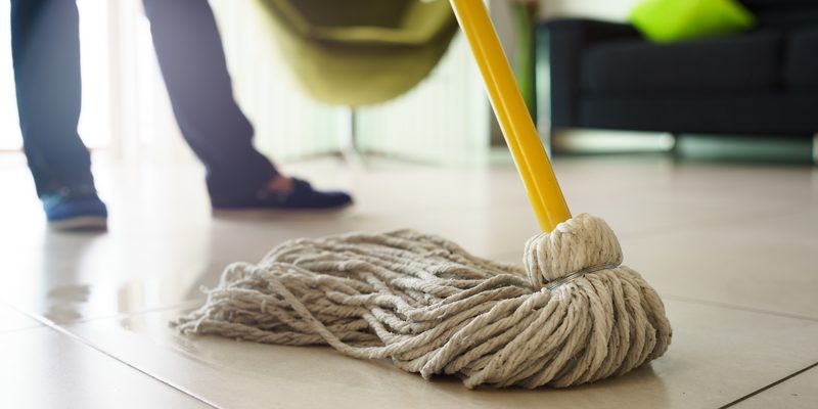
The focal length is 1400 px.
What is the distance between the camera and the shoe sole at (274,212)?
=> 8.8 ft
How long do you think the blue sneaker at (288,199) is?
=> 0.9 ft
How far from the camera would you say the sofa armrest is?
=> 15.1 ft
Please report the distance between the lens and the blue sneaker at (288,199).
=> 8.8 ft
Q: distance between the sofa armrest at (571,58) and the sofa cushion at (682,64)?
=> 1.4 ft
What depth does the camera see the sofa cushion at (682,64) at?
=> 14.1 ft
